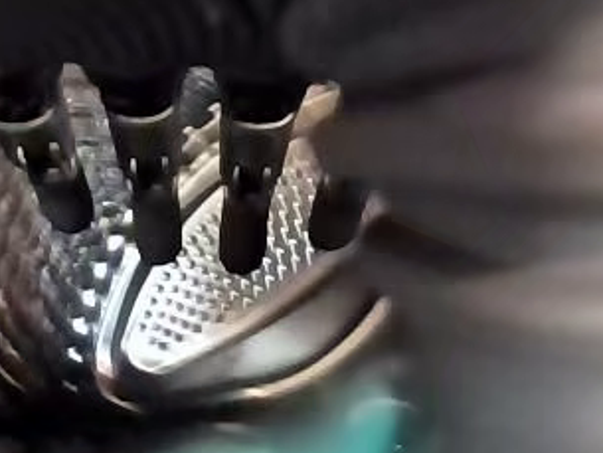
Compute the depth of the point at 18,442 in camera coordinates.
9.5 cm.
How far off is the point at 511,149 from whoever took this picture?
5.6 cm.
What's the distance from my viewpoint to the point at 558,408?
6.2 cm.
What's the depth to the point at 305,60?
6.4 cm.
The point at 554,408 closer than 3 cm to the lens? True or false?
False.
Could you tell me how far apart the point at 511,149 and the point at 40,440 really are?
8.4 cm.
